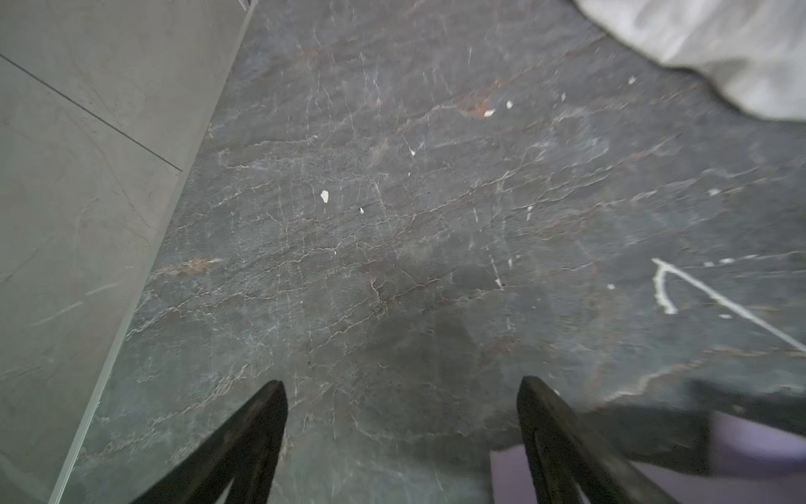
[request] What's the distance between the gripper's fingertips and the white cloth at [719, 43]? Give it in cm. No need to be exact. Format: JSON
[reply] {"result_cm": 23}
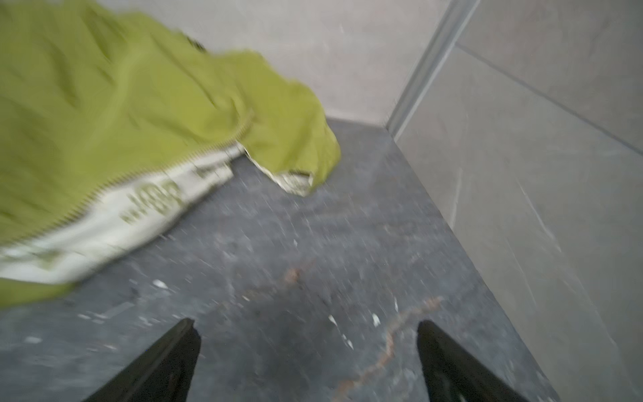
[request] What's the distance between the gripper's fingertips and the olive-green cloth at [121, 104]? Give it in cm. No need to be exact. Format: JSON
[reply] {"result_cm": 27}
